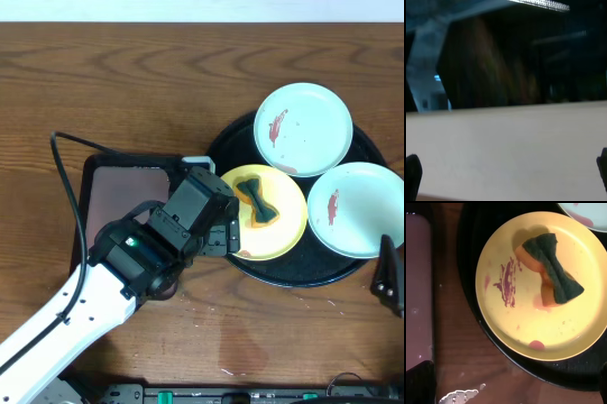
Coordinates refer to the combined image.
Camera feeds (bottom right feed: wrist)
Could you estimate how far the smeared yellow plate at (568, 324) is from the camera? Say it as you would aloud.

Twenty-seven centimetres

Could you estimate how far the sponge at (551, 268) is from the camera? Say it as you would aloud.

Twenty-four centimetres

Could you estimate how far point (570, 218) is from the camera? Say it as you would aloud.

Twenty-five centimetres

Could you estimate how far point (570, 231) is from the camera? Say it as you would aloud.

Twenty-seven centimetres

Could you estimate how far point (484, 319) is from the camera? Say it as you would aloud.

Twenty-five centimetres

